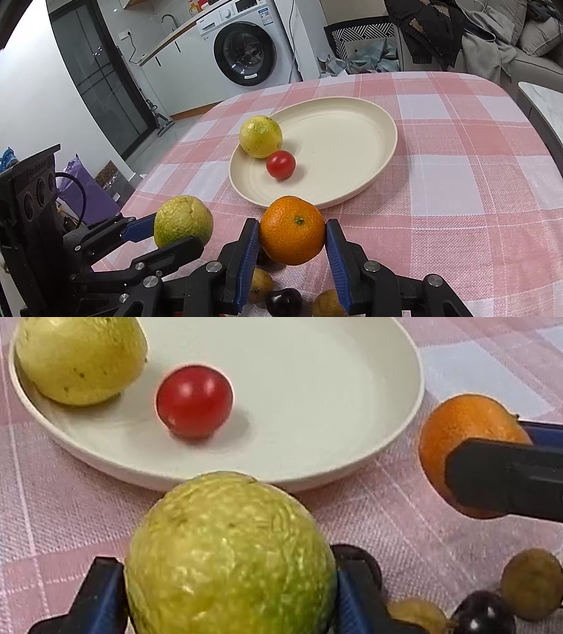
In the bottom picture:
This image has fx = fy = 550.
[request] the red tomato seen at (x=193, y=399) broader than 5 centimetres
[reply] no
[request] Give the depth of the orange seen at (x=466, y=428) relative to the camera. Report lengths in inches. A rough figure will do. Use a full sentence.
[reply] The orange seen at (x=466, y=428) is at a depth of 6 inches.
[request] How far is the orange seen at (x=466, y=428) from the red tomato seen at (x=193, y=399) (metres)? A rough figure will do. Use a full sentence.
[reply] A straight line from the orange seen at (x=466, y=428) to the red tomato seen at (x=193, y=399) would be 0.11 metres long.
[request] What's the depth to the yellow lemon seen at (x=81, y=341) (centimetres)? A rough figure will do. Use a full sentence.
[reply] The distance from the camera to the yellow lemon seen at (x=81, y=341) is 22 centimetres.
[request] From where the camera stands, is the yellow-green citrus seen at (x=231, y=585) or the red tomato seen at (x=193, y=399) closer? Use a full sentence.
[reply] Looking at the yellow-green citrus seen at (x=231, y=585) and the red tomato seen at (x=193, y=399), the camera sits closer to the yellow-green citrus.
